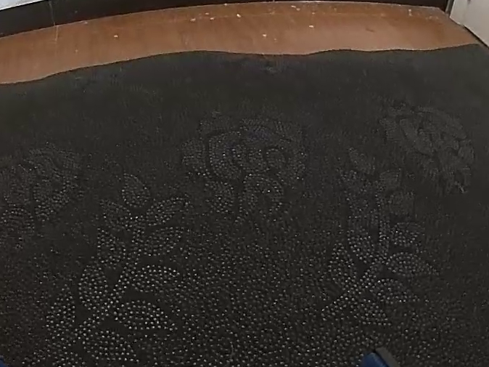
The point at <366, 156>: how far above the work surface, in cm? 0.0
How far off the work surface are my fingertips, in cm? 8.9
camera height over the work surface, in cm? 21.3
